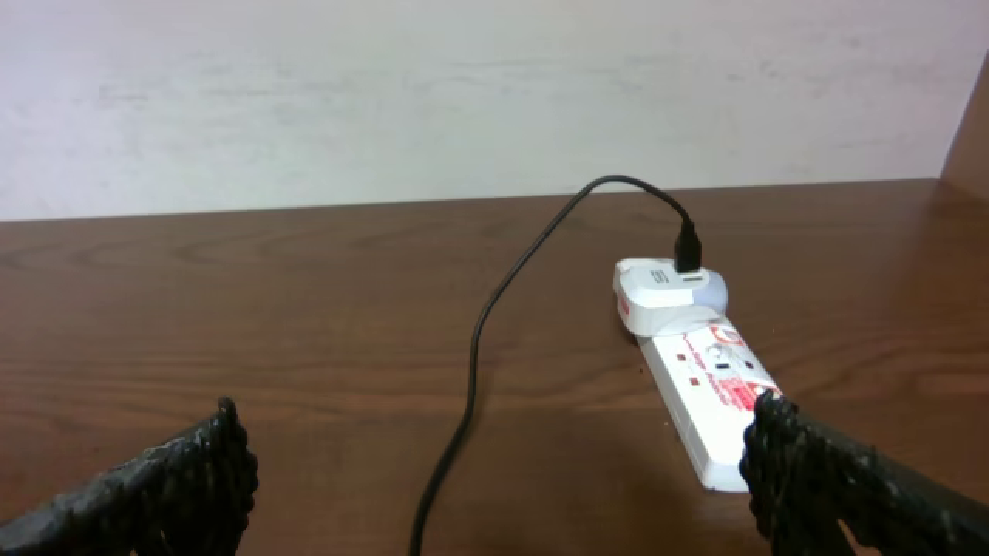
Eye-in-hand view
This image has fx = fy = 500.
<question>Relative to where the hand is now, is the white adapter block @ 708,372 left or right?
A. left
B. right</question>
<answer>B</answer>
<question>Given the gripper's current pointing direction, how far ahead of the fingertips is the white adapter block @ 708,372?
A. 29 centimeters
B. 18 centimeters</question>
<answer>B</answer>
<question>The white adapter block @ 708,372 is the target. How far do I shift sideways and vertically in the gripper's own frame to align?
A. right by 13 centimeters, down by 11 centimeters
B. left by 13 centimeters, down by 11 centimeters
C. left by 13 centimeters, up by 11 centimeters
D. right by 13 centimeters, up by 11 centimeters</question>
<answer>A</answer>
